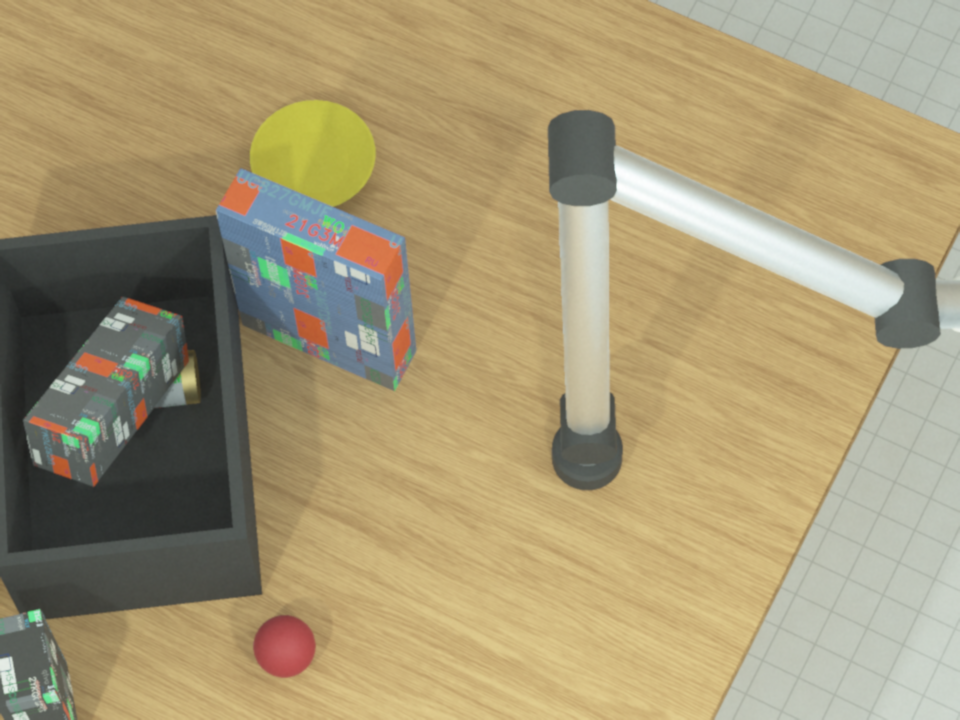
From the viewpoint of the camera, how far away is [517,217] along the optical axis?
3.166 metres

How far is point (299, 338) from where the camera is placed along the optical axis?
10.068 ft

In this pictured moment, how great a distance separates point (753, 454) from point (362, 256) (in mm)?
515

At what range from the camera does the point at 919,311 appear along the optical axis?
98.82 inches

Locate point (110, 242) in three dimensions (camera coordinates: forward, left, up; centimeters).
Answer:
(298.5, 40.2, 12.8)

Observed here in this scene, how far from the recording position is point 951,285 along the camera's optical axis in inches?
100.76

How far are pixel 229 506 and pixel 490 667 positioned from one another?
34.3cm

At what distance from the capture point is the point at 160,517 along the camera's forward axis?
3016mm

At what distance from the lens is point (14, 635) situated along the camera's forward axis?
278.3 cm

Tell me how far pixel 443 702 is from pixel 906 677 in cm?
86.5

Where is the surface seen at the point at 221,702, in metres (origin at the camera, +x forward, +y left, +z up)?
(2.928, 0.276, -0.366)

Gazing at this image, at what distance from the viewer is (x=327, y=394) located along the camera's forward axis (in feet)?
10.095

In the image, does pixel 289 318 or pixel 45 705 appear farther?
pixel 289 318

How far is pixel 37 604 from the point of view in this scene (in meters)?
2.928

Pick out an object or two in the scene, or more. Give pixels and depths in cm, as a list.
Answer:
- plate (315, 150): 320.4 cm

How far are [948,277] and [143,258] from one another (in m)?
1.275

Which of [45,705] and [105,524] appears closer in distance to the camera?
[45,705]

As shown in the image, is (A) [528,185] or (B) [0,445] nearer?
(B) [0,445]
